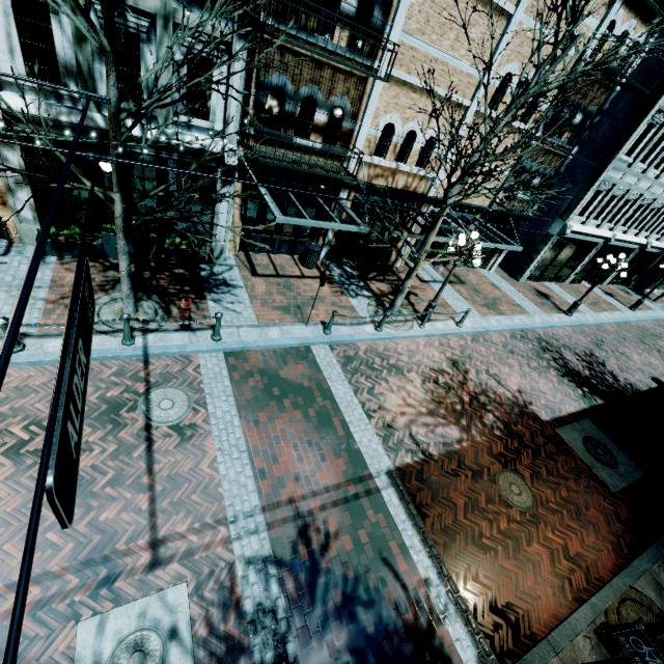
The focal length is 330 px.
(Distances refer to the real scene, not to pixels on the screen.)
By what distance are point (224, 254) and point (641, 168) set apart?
20.9m

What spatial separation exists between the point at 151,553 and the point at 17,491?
239cm

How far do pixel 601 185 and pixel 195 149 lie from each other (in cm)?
1855

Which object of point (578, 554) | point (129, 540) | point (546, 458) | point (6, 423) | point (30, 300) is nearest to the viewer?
point (129, 540)

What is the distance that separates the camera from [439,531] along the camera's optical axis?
689 cm

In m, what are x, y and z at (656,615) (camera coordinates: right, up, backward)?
(6.62, -5.80, -6.78)

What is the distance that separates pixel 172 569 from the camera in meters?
5.16

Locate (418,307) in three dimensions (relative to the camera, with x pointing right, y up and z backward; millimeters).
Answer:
(3527, 993, -13516)

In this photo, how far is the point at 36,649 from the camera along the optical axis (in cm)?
418

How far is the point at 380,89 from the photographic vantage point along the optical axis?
10.3 m

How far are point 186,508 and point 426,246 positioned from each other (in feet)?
30.0

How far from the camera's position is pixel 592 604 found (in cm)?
657

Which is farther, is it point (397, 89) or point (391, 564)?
point (397, 89)

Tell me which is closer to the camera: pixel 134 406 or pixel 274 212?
pixel 134 406

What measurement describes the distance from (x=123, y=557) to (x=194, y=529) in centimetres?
102

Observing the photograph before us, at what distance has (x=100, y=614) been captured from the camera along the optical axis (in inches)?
179

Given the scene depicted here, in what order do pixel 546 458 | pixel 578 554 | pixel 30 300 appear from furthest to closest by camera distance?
pixel 546 458 > pixel 30 300 > pixel 578 554

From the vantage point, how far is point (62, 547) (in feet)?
16.3

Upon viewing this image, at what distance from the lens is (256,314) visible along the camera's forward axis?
10125mm

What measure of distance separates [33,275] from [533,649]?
850 cm

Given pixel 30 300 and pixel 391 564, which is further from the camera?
pixel 30 300

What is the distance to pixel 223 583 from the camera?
5.21 metres

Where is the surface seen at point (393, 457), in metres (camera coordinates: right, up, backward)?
(1.47, -2.98, -7.92)
